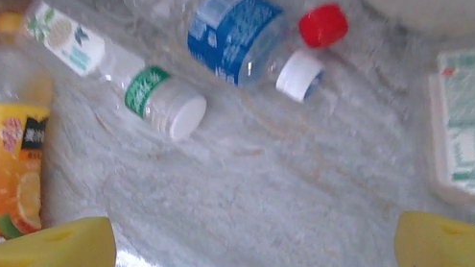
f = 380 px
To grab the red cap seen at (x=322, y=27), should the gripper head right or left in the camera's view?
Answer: right
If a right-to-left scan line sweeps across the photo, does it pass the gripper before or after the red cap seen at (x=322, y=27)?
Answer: after
